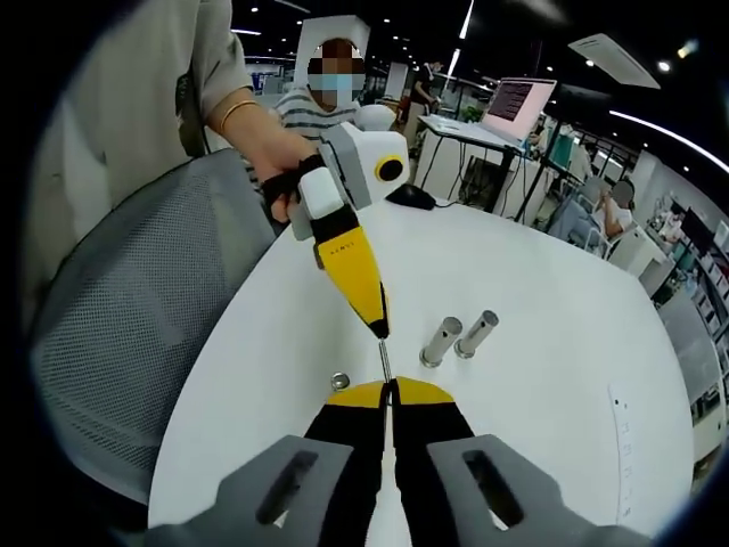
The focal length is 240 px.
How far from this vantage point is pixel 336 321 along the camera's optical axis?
0.862 feet

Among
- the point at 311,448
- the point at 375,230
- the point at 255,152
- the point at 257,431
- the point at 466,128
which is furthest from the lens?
the point at 466,128

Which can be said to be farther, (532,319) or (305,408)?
(532,319)

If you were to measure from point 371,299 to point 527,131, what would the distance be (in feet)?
2.128

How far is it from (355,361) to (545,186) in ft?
7.066

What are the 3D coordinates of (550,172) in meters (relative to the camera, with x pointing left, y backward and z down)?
(-1.417, -1.508, -0.850)

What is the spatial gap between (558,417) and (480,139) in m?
0.593

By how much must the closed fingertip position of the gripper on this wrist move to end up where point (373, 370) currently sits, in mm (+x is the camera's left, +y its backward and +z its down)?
(12, -102, 35)

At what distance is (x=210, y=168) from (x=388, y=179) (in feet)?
0.775

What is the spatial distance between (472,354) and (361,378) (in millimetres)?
129

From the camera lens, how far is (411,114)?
3.002m

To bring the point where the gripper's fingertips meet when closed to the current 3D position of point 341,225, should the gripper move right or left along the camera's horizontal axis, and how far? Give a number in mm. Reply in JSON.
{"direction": "left", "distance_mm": 26}

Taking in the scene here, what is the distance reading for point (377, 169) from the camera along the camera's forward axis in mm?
189

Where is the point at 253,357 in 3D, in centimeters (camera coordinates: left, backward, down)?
(13.0, -21.1, 8.4)

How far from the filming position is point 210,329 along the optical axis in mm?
243

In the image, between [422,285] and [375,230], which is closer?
[422,285]

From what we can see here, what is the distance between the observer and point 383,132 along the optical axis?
0.176m

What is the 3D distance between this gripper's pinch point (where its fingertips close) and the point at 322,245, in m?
0.085

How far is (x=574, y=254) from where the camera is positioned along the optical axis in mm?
512

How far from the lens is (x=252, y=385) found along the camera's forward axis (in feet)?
0.621

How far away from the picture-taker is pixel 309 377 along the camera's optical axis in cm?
20.9

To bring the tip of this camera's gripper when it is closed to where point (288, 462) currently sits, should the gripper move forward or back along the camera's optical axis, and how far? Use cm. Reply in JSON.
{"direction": "back", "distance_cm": 8.1}

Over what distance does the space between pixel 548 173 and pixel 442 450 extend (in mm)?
2199

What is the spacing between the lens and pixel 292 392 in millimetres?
194

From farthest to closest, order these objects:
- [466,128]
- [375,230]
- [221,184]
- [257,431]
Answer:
[466,128] → [375,230] → [221,184] → [257,431]

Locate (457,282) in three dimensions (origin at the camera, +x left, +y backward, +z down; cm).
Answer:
(-11.3, -34.5, 1.1)
